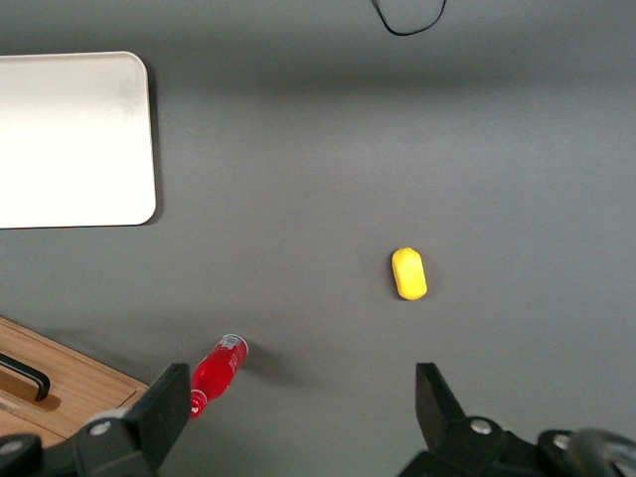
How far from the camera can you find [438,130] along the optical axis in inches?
23.27

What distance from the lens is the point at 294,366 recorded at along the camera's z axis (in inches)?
25.11

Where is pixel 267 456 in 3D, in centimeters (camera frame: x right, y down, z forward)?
(-9.5, 37.6, 65.7)

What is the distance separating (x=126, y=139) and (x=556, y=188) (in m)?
0.682

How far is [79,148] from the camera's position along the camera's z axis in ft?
1.988

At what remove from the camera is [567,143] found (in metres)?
0.589

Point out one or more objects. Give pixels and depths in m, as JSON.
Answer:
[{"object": "coke bottle", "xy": [217, 373], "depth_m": 0.514}, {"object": "tray", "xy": [70, 139], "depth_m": 0.605}]

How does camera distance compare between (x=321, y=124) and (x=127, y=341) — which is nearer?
(x=321, y=124)

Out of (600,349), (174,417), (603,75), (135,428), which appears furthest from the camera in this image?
(600,349)

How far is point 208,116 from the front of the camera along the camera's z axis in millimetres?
597

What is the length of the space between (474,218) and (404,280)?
15.5cm

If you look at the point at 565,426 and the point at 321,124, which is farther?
the point at 565,426

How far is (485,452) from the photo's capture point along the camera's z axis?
0.277ft

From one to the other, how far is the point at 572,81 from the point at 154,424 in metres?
0.701

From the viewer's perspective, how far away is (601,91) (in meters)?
0.580

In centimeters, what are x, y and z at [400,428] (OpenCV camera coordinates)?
(13.2, 32.2, 64.5)

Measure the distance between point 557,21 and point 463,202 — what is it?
303mm

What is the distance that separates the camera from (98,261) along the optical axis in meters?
0.627
